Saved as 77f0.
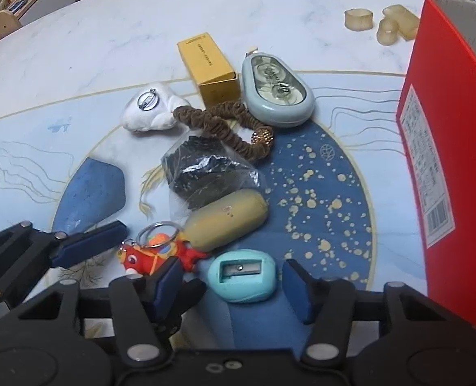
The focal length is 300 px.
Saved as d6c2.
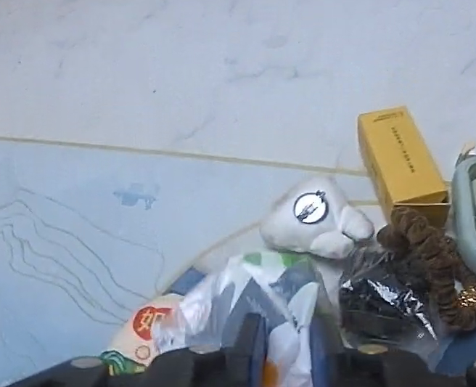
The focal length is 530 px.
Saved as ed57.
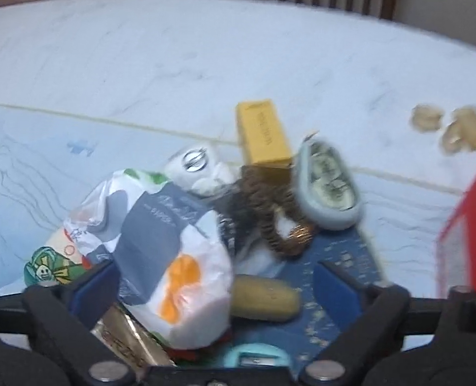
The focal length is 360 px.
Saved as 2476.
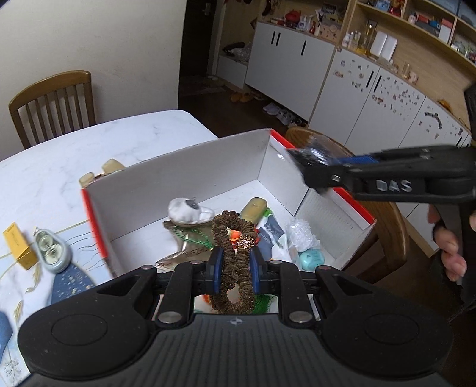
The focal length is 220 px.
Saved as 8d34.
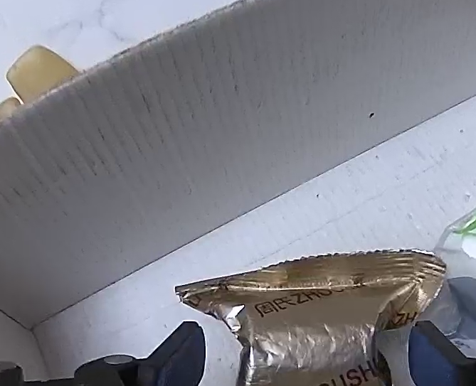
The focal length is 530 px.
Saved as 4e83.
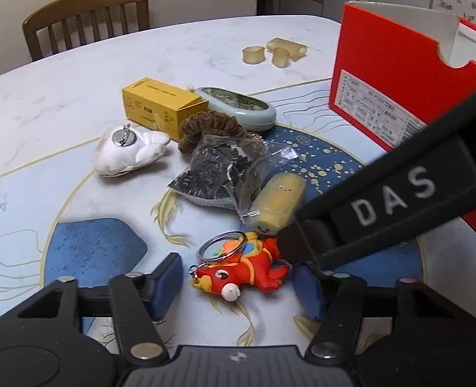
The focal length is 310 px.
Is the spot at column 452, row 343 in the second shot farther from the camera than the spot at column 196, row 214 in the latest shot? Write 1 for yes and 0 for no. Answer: 1
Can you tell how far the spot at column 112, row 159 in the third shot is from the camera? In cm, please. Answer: 32.5 cm
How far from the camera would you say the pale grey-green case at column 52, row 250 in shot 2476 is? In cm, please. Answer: 22.7 cm
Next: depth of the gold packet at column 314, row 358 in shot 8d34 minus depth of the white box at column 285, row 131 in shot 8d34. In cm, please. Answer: -5.0 cm
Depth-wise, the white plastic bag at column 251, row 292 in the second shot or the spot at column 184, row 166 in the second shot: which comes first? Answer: the white plastic bag at column 251, row 292 in the second shot
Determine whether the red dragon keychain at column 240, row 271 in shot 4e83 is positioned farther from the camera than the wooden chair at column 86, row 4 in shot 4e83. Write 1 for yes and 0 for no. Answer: 0
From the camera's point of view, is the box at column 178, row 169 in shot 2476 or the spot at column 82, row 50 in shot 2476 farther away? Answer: the spot at column 82, row 50 in shot 2476
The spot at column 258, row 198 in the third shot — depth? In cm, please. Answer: 25.3 cm
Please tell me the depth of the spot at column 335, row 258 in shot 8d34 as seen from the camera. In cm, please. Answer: 18.2 cm
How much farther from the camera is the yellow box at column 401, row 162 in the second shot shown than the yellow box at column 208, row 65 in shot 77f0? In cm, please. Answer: 5.6 cm
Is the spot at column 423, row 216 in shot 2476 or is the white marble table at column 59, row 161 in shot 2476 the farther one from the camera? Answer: the spot at column 423, row 216 in shot 2476
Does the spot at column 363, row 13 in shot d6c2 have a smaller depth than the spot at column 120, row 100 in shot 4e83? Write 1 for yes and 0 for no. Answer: 0
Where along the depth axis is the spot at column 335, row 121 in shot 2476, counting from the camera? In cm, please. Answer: 171.6 cm
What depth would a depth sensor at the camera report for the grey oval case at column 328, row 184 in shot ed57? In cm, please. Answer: 27.1 cm
